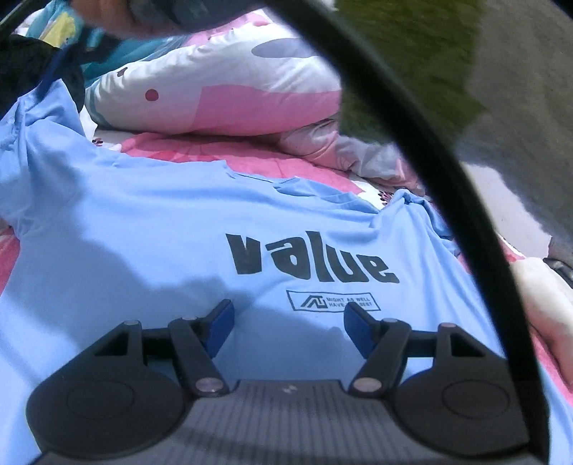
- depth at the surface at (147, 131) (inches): 13.9
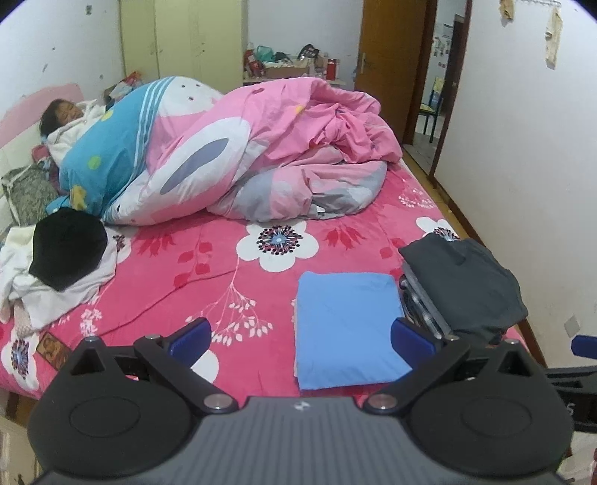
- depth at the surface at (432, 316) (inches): 20.7
